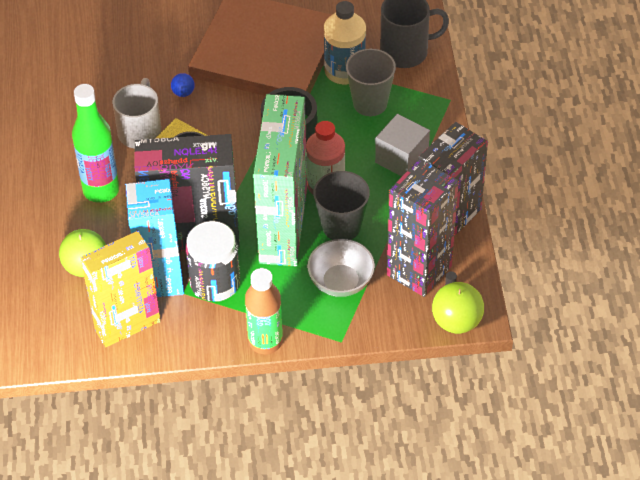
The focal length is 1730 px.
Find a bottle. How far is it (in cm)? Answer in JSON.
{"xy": [263, 313], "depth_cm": 250.9}
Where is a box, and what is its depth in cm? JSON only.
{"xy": [421, 227], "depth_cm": 252.8}
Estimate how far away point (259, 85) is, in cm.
289.8
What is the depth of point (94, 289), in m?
2.486
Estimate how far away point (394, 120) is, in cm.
279.3
